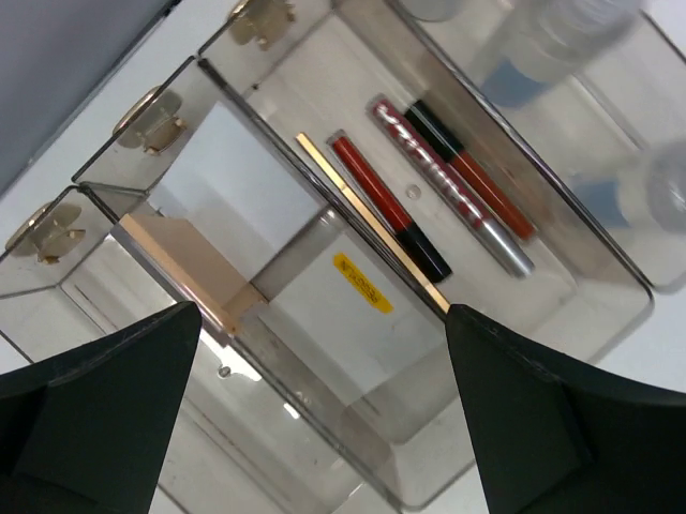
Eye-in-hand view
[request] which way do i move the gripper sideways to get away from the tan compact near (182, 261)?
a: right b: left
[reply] a
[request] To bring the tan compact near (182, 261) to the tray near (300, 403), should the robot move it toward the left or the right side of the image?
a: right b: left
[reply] a
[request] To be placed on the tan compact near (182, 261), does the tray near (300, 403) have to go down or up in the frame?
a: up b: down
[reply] a
